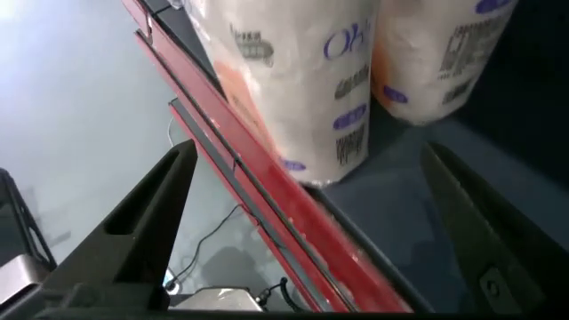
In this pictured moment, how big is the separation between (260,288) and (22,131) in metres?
1.625

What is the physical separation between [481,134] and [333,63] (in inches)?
6.80

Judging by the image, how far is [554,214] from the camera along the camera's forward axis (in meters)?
0.203

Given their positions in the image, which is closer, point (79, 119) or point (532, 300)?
point (532, 300)

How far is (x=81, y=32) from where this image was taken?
6.532 feet

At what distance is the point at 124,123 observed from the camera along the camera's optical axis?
157.9 centimetres

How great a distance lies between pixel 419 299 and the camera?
18.3 centimetres

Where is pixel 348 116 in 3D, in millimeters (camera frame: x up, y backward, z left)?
(27, -182, -40)

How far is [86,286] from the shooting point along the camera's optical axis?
2.42 inches

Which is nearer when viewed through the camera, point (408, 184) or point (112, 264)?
point (112, 264)

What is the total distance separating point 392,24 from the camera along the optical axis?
19.4 centimetres

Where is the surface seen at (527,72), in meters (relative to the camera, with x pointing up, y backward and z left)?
(0.081, -0.268, -0.225)

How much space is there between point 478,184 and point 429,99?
150mm

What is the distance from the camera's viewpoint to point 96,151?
4.915 ft

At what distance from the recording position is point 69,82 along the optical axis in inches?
69.96

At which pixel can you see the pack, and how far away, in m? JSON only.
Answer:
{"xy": [310, 89], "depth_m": 0.157}

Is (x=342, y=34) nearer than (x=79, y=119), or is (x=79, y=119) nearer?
(x=342, y=34)

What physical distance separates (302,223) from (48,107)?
2041 millimetres
